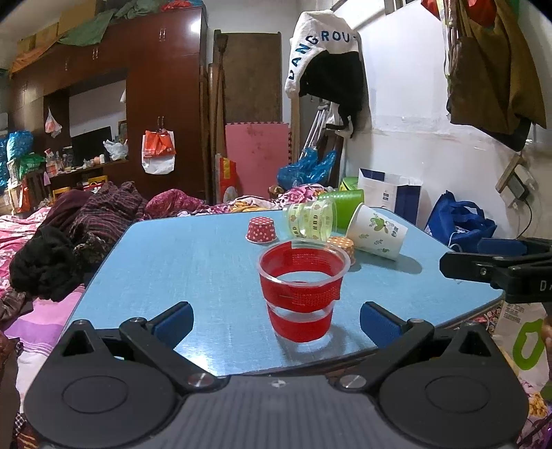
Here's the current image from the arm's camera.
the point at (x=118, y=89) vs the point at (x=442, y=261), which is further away point at (x=118, y=89)
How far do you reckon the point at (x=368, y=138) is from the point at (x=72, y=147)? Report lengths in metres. 3.2
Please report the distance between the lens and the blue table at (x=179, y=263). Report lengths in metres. 0.3
